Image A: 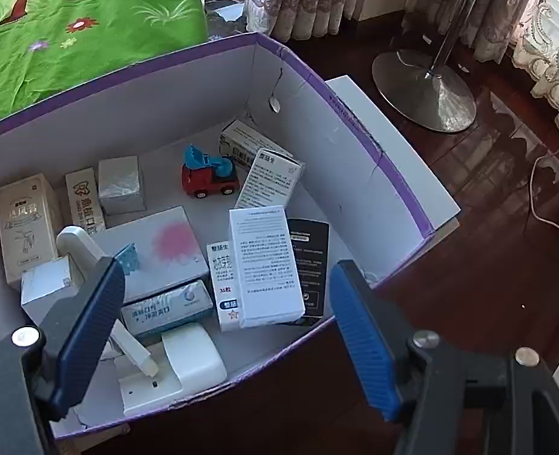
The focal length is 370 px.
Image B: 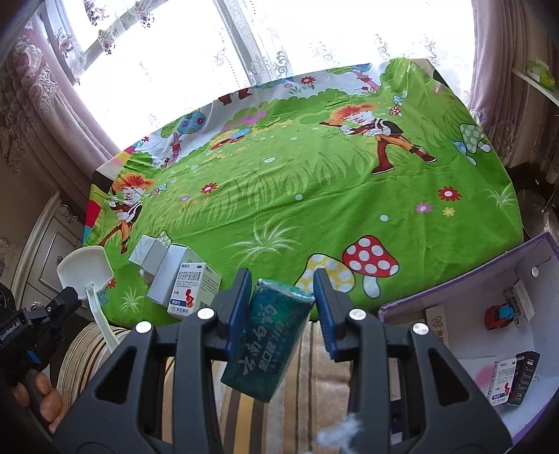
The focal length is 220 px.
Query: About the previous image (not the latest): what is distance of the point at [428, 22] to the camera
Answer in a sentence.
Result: Its depth is about 1.367 m.
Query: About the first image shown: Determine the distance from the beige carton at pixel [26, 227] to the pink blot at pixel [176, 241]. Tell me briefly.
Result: Approximately 0.130 m.
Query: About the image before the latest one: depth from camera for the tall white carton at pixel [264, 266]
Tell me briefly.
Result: 0.259 m, roughly.
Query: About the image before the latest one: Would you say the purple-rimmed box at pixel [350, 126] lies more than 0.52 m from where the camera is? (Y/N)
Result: N
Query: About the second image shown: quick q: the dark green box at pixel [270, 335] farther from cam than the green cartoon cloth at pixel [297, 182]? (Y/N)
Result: N
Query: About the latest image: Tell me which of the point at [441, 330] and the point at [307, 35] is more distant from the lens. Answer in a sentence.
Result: The point at [307, 35] is further away.
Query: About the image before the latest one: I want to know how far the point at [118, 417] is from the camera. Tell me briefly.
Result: About 0.257 m.
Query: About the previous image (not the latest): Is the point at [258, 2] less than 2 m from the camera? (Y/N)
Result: Y
